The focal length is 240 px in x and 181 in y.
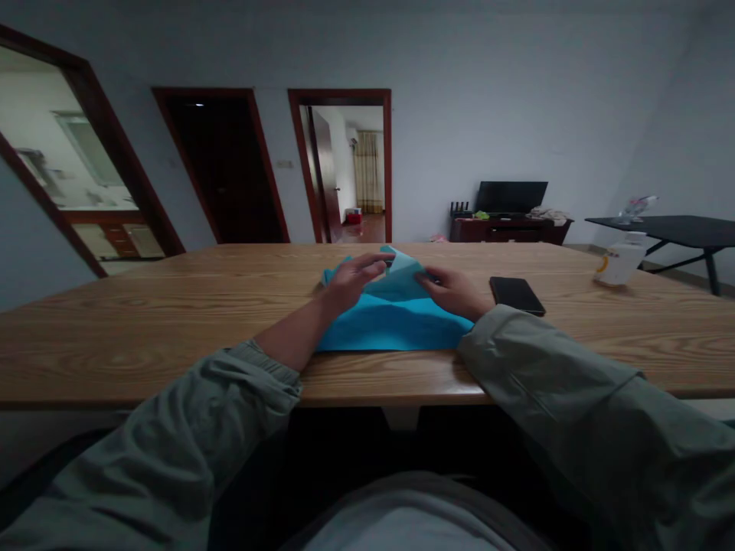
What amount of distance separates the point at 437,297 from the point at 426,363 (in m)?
0.114

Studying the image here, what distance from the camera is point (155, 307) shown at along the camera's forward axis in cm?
49.3

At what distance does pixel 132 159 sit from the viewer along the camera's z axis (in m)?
1.875

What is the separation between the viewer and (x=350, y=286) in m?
0.296

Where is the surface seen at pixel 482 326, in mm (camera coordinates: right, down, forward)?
(140, 82, 276)

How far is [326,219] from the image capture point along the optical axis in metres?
2.773

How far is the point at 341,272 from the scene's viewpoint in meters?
0.320

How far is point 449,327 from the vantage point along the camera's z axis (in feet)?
1.186

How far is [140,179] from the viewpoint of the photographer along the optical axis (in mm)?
1927

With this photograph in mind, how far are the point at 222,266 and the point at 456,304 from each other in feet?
2.129

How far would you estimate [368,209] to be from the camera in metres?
5.664

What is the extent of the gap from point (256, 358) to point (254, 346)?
0.059ft

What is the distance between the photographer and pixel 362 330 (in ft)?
1.241

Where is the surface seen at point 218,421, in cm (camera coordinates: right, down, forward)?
(-12.3, 16.2, 21.8)

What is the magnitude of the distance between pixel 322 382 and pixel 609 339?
16.36 inches

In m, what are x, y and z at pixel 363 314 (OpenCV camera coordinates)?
(-0.006, 0.090, 0.418)
